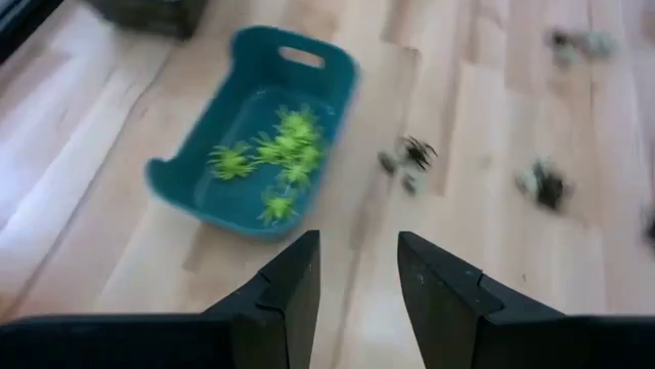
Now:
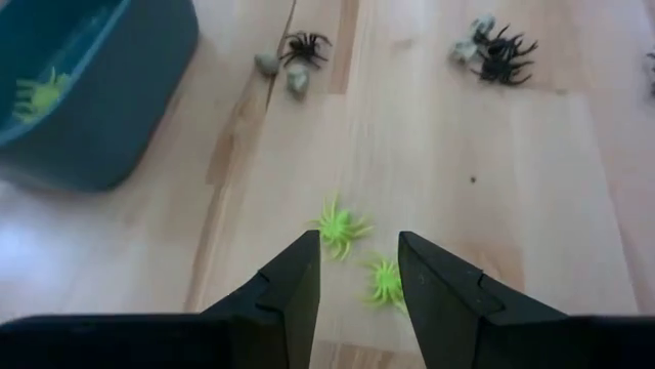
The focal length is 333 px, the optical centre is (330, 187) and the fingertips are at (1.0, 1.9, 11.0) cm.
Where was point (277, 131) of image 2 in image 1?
[397, 216]
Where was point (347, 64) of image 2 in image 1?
[445, 172]
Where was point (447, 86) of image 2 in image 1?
[512, 203]
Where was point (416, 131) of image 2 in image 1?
[489, 234]
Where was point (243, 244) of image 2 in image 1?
[376, 297]
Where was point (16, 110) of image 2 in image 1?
[213, 168]
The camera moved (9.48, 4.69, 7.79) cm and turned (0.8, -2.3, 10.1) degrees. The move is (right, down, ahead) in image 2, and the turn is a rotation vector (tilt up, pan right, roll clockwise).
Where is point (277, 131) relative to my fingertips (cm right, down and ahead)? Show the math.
Match in image 1: (397, 216)
Lens distortion: small
With the camera's turn undone = (397, 216) rotated by (-0.8, 2.3, -10.1) degrees = (416, 207)
Disparity in x = 416 - 277 = 139 px
Pixels from centre = 416 - 330 = 86 px
Depth = (focal length × move right - pixels from centre × move ahead) / disparity = (333 × 9.48 - 86 × 7.79) / 139 = (3156.84 - 669.94) / 139 = 2486.9 / 139 = 17.9 cm
Right of the camera = (x - centre x) × depth / focal length = (277 - 330) × 17.9 / 333 = -2.8 cm
Down from the camera = (y - centre y) × depth / focal length = (131 - 187) × 17.9 / 333 = -3.0 cm
From the fingertips = (right, down, depth) - fingertips = (-2.8, -3.0, 17.9) - (1.0, 1.9, 11.0) = (-3.8, -4.9, 6.9) cm
Between the fingers? no
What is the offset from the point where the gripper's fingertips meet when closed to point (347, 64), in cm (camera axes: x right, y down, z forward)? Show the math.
Match in image 1: (445, 172)
Lens distortion: small
With the camera's turn undone = (445, 172) rotated by (-0.8, 2.3, -10.1) degrees = (456, 155)
Disparity in x = 456 - 347 = 109 px
Pixels from centre = 456 - 330 = 126 px
Depth = (focal length × move right - pixels from centre × move ahead) / disparity = (333 × 9.48 - 126 × 7.79) / 109 = (3156.84 - 981.54) / 109 = 2175.3 / 109 = 20.0 cm
Right of the camera = (x - centre x) × depth / focal length = (347 - 330) × 20.0 / 333 = 1.0 cm
Down from the camera = (y - centre y) × depth / focal length = (64 - 187) × 20.0 / 333 = -7.4 cm
From the fingertips = (right, down, depth) - fingertips = (1.0, -7.4, 20.0) - (1.0, 1.9, 11.0) = (0.0, -9.3, 9.0) cm
Between the fingers? no
